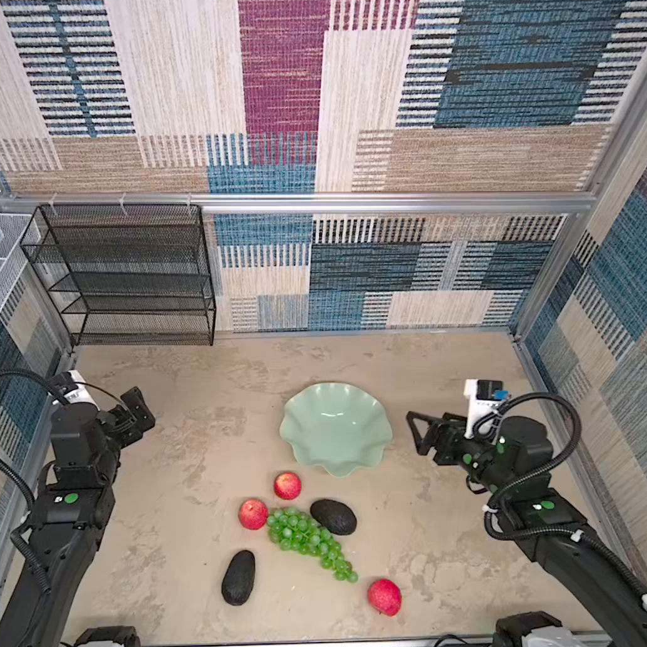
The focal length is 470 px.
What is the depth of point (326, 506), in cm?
89.0
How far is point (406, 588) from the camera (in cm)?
83.8
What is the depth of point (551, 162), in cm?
92.8
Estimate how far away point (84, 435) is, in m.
0.583
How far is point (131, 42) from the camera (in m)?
0.753
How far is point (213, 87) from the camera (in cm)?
80.7
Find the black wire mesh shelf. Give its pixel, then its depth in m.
(108, 273), 1.125 m
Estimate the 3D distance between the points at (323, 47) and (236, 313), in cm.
61.3
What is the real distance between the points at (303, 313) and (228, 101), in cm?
53.1
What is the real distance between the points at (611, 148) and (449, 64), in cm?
36.7
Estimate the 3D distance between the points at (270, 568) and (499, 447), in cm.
45.7
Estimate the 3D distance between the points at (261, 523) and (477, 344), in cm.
73.8
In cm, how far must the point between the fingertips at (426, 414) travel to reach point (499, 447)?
18.9
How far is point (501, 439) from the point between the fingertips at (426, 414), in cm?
19.3
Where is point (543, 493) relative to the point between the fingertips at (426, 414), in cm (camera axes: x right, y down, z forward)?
10.0, 9.2, -18.1
